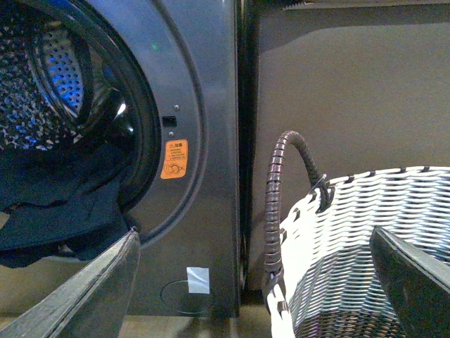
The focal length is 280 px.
> I want to know the distance between the gripper fingertips and the woven basket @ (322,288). Roughly is fine.
It measures 38 cm.
> Would the hand remain short of the washing machine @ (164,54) following a 10 cm forward move along its axis?
Yes.
> Before approaching the washing machine, how far must I move horizontally and vertically to be lined up? Roughly is fine.
Jog 8 cm to the left and 3 cm up.
> how far is the dark handle in front of gripper along the direction its pointing
Roughly is fine.
Approximately 14 cm.
